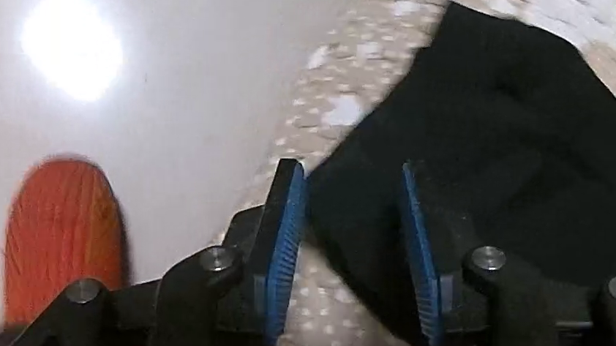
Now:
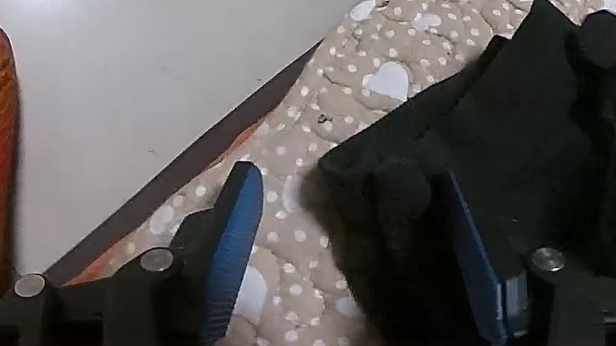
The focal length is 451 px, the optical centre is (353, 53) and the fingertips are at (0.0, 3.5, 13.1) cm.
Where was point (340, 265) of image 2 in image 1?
[331, 267]
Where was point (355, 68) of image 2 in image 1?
[317, 109]
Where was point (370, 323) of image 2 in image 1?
[366, 305]
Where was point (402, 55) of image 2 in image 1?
[351, 87]
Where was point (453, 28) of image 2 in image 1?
[391, 48]
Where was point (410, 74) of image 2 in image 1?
[360, 100]
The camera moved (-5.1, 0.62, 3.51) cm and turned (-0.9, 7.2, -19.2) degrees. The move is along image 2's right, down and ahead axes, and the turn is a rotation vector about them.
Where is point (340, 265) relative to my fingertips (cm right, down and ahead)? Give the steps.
Same point in image 1: (331, 267)
Lens distortion: large, but it mostly cancels out here
Corrected for the turn = (331, 267) rotated by (0.9, -7.2, 19.2) degrees = (205, 235)
Disparity in x = 205 − 340 = -135 px
Pixels from centre = 205 − 353 = -148 px
Depth = (focal length × move right − pixels from centre × move ahead) ÷ disparity = (451 × (-5.1) − (-148) × 3.51) ÷ (-135) = (-2300.1 − (-519.48)) ÷ (-135) = -1780.62 ÷ (-135) = 13.2 cm
Right of the camera ≈ -0.4 cm
Down from the camera ≈ 6.7 cm
Offset = (right, down, depth) − fingertips = (-0.4, 6.7, 13.2) − (0.0, 3.5, 13.1) = (-0.4, 3.2, 0.1) cm
Is that point where the fingertips would close? no
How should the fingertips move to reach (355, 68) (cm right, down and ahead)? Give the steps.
Same point in image 1: (317, 109)
Lens distortion: small
Corrected for the turn = (317, 109) rotated by (0.9, -7.2, 19.2) degrees = (245, 78)
Disparity in x = 245 − 355 = -110 px
Pixels from centre = 245 − 353 = -108 px
Depth = (focal length × move right − pixels from centre × move ahead) ÷ disparity = (451 × (-5.1) − (-108) × 3.51) ÷ (-110) = (-2300.1 − (-379.08)) ÷ (-110) = -1921.02 ÷ (-110) = 17.5 cm
Right of the camera = (x − centre x) × depth ÷ focal length = (355 − 353) × 17.5 ÷ 451 = 0.1 cm
Down from the camera = (y − centre y) × depth ÷ focal length = (68 − 53) × 17.5 ÷ 451 = 0.6 cm
Offset = (right, down, depth) − fingertips = (0.1, 0.6, 17.5) − (0.0, 3.5, 13.1) = (0.1, -2.9, 4.4) cm
Is that point where the fingertips would close? no
